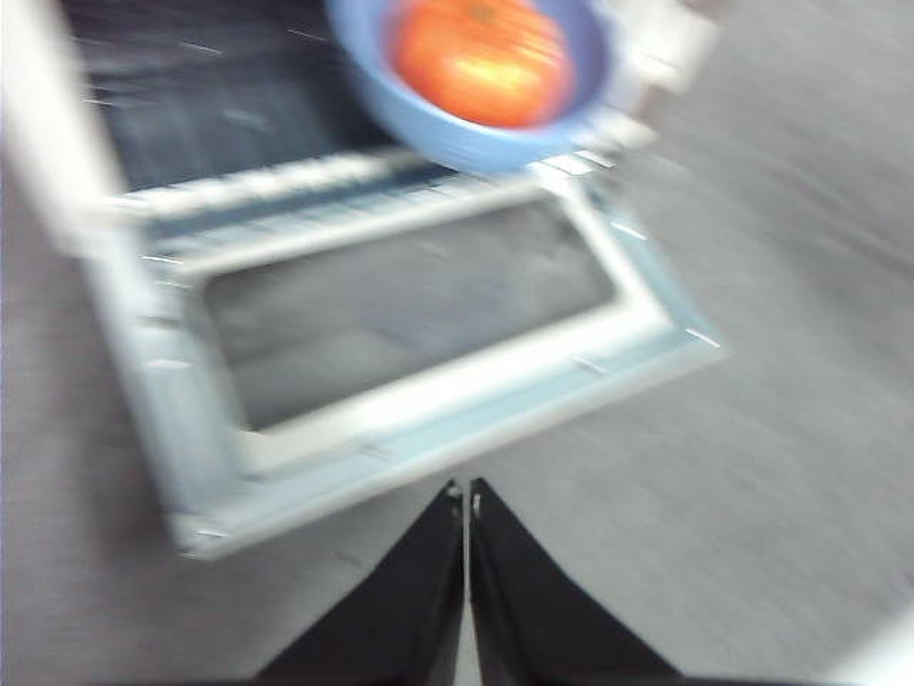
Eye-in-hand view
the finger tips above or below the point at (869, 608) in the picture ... above
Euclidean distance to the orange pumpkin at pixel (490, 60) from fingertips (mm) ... 267
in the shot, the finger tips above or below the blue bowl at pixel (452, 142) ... below
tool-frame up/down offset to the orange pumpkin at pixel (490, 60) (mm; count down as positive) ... -90
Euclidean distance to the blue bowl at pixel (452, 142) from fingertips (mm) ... 226
